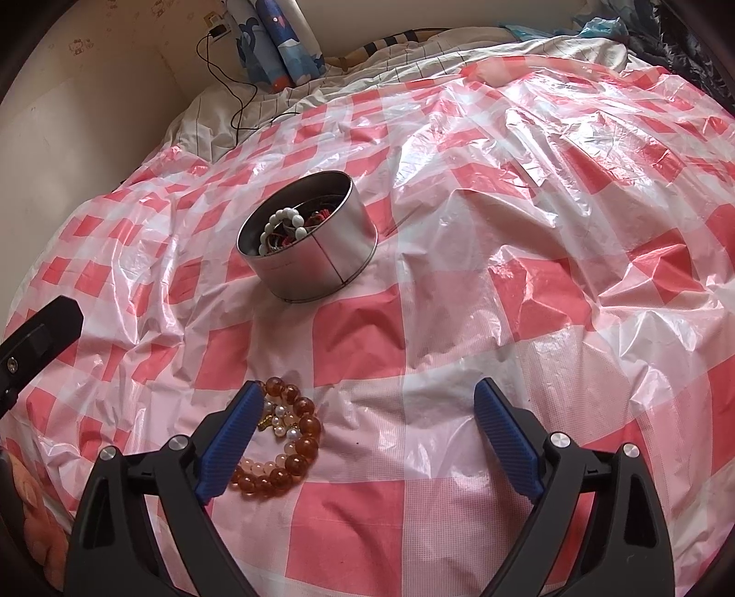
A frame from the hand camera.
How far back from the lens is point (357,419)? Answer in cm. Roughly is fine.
It's about 13 centimeters away.

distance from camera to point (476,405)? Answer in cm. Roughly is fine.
Estimated at 11 centimeters.

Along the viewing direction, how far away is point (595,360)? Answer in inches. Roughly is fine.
I'd estimate 4 inches.

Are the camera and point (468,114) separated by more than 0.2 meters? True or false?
True

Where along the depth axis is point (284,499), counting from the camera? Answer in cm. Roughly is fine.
The camera is 11 centimeters from point (284,499).

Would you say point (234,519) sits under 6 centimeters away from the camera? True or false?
False

